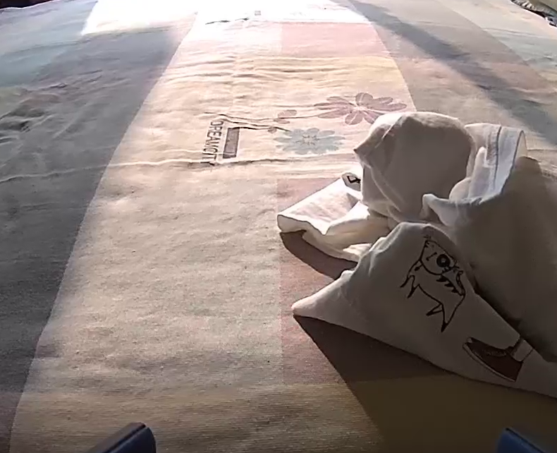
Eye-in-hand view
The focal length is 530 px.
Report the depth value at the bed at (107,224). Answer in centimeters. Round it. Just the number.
44
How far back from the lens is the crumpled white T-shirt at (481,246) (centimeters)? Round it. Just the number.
31
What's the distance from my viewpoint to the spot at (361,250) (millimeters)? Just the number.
380
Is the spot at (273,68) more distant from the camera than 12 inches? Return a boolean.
true
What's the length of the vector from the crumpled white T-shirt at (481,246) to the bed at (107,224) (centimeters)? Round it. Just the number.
31
